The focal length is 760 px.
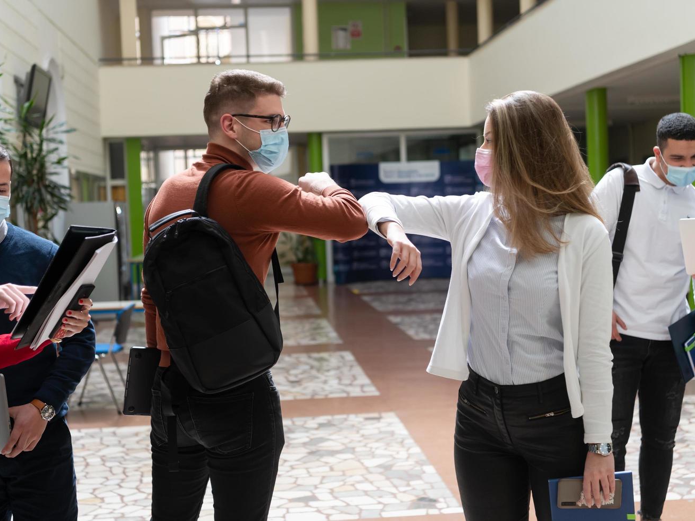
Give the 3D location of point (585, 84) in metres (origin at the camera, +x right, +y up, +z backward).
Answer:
(3.16, 2.34, -10.20)

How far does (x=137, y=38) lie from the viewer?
1656 cm

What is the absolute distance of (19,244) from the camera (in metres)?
2.21

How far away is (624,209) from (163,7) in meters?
15.5

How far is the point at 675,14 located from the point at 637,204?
5.73 m

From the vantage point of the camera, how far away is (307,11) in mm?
15195

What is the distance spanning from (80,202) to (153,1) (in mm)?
6859

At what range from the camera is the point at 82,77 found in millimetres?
12924

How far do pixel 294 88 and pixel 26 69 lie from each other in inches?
244

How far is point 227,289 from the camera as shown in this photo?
5.69 feet

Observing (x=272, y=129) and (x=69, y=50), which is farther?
(x=69, y=50)

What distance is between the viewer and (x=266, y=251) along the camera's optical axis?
6.20 feet

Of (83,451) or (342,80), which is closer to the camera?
(83,451)

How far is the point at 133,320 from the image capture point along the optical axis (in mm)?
11463

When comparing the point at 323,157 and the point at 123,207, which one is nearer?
the point at 123,207

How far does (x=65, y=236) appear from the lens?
5.71 ft

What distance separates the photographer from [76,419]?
5.53 meters

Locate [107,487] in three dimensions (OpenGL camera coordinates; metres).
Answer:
(-1.28, -1.21, -4.07)

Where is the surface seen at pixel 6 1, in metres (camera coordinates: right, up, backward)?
(-3.91, 2.97, -8.72)

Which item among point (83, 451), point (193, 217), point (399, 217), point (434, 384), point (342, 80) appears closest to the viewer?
point (193, 217)

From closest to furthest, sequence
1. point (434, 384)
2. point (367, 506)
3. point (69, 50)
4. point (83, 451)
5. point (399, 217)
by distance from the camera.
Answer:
point (399, 217) → point (367, 506) → point (83, 451) → point (434, 384) → point (69, 50)

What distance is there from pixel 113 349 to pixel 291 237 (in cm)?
1038

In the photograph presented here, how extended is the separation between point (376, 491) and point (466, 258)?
2212mm
